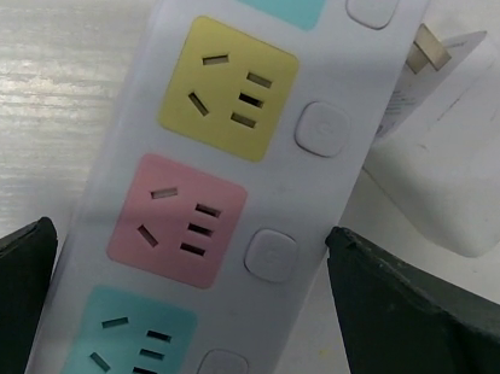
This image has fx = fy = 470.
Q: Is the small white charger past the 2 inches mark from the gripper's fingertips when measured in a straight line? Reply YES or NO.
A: YES
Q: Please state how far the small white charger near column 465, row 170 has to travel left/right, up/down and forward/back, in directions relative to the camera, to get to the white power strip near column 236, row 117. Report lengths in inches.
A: left 3.0, up 0.6, back 0.9
